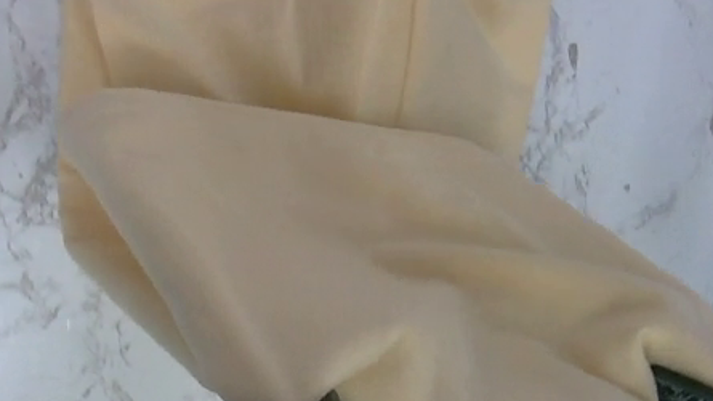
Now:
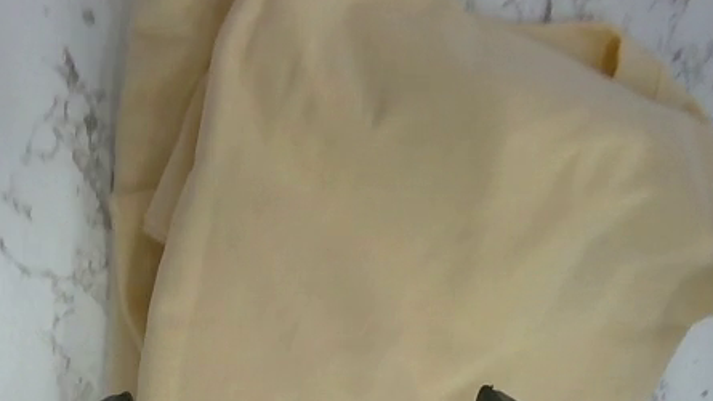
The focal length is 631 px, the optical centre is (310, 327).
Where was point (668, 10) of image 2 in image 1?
out of view
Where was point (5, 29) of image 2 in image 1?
out of view
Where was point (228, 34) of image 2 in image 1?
out of view
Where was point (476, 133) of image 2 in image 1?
out of view
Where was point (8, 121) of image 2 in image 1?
out of view
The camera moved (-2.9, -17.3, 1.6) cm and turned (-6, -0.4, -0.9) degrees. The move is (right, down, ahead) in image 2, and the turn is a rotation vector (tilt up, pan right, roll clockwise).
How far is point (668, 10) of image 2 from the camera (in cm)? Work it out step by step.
Same point in image 1: out of view, so can't triangulate
Depth ≈ 28.5 cm
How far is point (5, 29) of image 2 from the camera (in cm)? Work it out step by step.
Same point in image 1: out of view, so can't triangulate
Depth ≈ 20.6 cm
